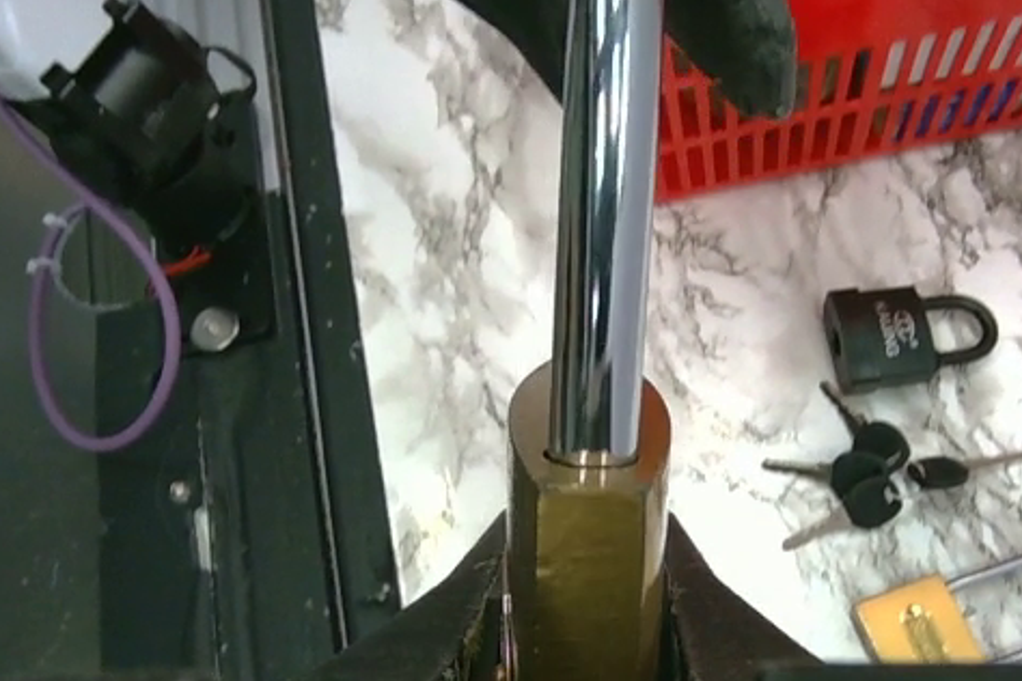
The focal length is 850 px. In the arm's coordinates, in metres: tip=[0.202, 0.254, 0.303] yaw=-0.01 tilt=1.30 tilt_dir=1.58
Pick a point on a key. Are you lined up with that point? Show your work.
Key: pixel (932, 473)
Going straight down, the gripper lands at: (589, 530)
Error right in the image ≈ 0.144 m
Error up in the image ≈ 0.107 m
Image right, in the arm's axes = (cos(yaw), sin(yaw)) = (cos(-0.01), sin(-0.01)) = (1.000, -0.010)
Image up, in the arm's axes = (-sin(yaw), cos(yaw)) = (0.010, 1.000)
Move = error right × image right + error up × image up = 0.144 × (1.000, -0.010) + 0.107 × (0.010, 1.000) = (0.145, 0.106) m
New position = tip + move = (0.202, 0.254) + (0.145, 0.106) = (0.347, 0.360) m
Length of the move = √(0.145² + 0.106²) = 0.180 m
Lined up (within 0.02 m)? 0.180 ≥ 0.02, so no
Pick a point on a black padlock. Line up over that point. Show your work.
Black padlock: pixel (880, 337)
Going straight down, the gripper lands at: (589, 530)
Error right in the image ≈ 0.124 m
Error up in the image ≈ 0.178 m
Image right, in the arm's axes = (cos(yaw), sin(yaw)) = (cos(-0.01), sin(-0.01)) = (1.000, -0.010)
Image up, in the arm's axes = (-sin(yaw), cos(yaw)) = (0.010, 1.000)
Move = error right × image right + error up × image up = 0.124 × (1.000, -0.010) + 0.178 × (0.010, 1.000) = (0.126, 0.177) m
New position = tip + move = (0.202, 0.254) + (0.126, 0.177) = (0.328, 0.431) m
Length of the move = √(0.126² + 0.177²) = 0.217 m
Lined up to begin with (within 0.02 m)? 0.217 ≥ 0.02, so no
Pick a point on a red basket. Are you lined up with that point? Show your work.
Red basket: pixel (956, 16)
Going straight down, the gripper lands at: (589, 530)
Error right in the image ≈ 0.156 m
Error up in the image ≈ 0.295 m
Image right, in the arm's axes = (cos(yaw), sin(yaw)) = (cos(-0.01), sin(-0.01)) = (1.000, -0.010)
Image up, in the arm's axes = (-sin(yaw), cos(yaw)) = (0.010, 1.000)
Move = error right × image right + error up × image up = 0.156 × (1.000, -0.010) + 0.295 × (0.010, 1.000) = (0.159, 0.293) m
New position = tip + move = (0.202, 0.254) + (0.159, 0.293) = (0.361, 0.547) m
Length of the move = √(0.159² + 0.293²) = 0.333 m
Lined up (within 0.02 m)? 0.333 ≥ 0.02, so no
